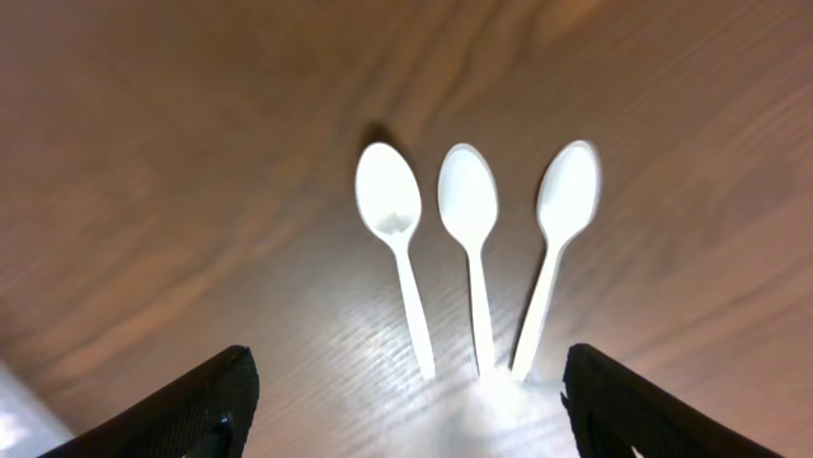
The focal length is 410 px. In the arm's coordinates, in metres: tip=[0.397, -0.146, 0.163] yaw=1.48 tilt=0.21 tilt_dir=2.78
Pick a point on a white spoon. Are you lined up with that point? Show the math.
White spoon: at (466, 190)
Where the gripper would land: (388, 223)
Offset right in the picture ≈ 0.049 m
Offset up in the picture ≈ 0.021 m
Picture right, in the arm's axes = (cos(yaw), sin(yaw)) = (cos(1.48), sin(1.48)) = (0.091, 0.996)
Picture up, in the arm's axes = (-sin(yaw), cos(yaw)) = (-0.996, 0.091)
Move = offset right × picture right + offset up × picture up = 0.049 × (0.091, 0.996) + 0.021 × (-0.996, 0.091) = (-0.016, 0.051) m
Target = tip + move = (0.397, -0.146) + (-0.016, 0.051) = (0.381, -0.095) m
Distance to move = √((-0.016)² + 0.051²) = 0.053 m
Lined up (within 0.02 m)? 0.053 ≥ 0.02, so no
